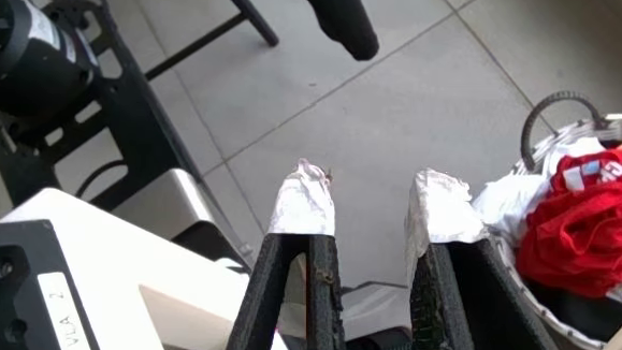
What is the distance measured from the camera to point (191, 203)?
1.746 feet

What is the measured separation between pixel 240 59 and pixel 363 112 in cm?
35.4

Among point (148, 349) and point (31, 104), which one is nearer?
point (148, 349)

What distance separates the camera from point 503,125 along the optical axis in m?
1.416

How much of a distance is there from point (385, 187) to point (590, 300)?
1.892ft

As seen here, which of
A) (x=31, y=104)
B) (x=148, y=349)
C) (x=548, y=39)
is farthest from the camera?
(x=548, y=39)

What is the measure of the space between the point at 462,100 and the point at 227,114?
0.542 meters

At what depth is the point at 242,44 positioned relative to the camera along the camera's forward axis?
1705 mm

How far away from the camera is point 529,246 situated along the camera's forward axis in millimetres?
940

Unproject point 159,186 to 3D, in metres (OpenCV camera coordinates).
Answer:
(-0.118, 0.009, 0.549)

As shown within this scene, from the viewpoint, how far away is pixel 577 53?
1.416m

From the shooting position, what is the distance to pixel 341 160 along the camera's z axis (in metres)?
1.506

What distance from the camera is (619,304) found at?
3.027 feet

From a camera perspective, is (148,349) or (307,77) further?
(307,77)

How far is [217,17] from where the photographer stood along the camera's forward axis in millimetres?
1755

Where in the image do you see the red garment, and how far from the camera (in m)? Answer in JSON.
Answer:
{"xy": [615, 221], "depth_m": 0.861}

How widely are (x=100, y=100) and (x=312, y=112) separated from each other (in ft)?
3.217

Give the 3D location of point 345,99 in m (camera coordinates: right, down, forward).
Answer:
(0.076, -0.165, 1.557)
